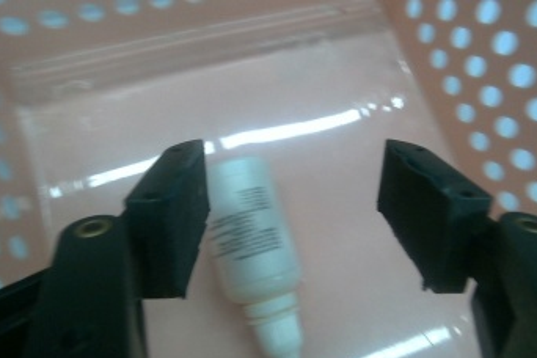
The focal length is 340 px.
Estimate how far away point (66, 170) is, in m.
0.148
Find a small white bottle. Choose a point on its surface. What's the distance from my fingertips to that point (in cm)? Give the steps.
Where the fingertips would meet: at (291, 174), depth ≈ 10.8 cm
Small white bottle: at (253, 242), depth ≈ 13.5 cm
Forward = object depth − fingertip depth = 13.5 − 10.8 = 2.7 cm
Right of the fingertips ≈ -1.4 cm
Down from the fingertips ≈ 2.6 cm
Total distance = √(forward² + right² + down²) = √(2.7² + (-1.4)² + 2.6²) = 4.0 cm
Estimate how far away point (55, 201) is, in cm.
14.4
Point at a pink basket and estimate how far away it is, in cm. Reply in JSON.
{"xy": [493, 94], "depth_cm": 14.4}
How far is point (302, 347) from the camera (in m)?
0.145
